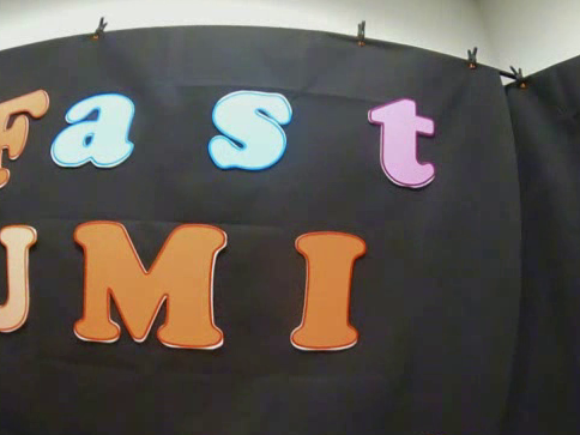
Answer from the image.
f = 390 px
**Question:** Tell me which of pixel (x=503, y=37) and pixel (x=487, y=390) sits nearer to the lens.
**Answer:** Pixel (x=487, y=390) is closer to the camera.

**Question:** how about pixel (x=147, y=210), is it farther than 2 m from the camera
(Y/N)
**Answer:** N.

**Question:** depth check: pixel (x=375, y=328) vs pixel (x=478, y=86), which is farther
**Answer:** Pixel (x=478, y=86) is the more distant one.

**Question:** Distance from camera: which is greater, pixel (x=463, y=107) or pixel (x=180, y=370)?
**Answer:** It would be pixel (x=463, y=107).

